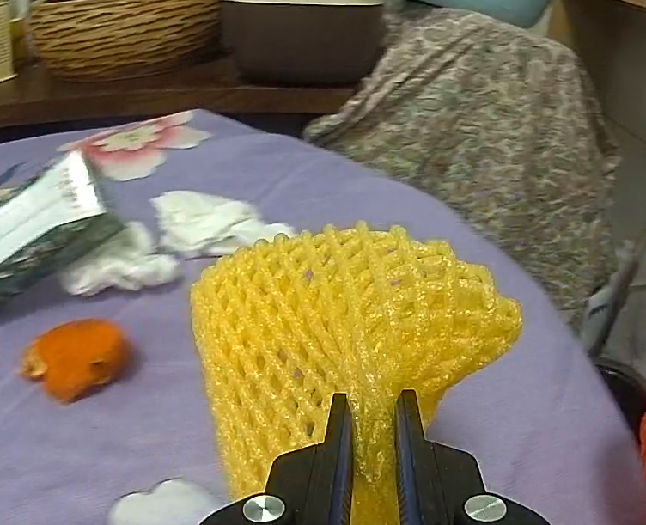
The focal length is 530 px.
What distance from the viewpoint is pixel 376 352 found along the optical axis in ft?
0.39

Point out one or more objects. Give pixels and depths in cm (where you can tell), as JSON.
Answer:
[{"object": "yellow foam fruit net", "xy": [338, 332]}, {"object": "orange peel", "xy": [76, 360], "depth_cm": 24.1}, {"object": "wicker basket", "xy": [124, 22], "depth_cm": 69.5}]

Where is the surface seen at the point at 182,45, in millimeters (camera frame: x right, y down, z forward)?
(-229, -344, 773)

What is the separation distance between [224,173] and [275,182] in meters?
0.05

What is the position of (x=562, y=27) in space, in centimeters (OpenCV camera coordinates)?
(55.5, -56.8, 107.5)

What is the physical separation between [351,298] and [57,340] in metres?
0.19

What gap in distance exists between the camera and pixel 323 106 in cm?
73.1

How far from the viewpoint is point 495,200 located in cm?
80.2

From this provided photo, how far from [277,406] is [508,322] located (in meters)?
0.06

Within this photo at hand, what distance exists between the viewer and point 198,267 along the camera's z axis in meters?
0.34

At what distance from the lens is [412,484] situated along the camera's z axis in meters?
0.08

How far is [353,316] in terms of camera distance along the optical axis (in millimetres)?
123

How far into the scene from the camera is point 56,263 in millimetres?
285

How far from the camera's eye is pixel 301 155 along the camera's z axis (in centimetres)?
46.7

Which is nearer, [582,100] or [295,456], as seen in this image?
[295,456]

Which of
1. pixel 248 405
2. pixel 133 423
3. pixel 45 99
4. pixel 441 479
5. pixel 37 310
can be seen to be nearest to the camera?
pixel 441 479

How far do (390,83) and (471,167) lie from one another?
185 millimetres

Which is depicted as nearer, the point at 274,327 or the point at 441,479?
the point at 441,479
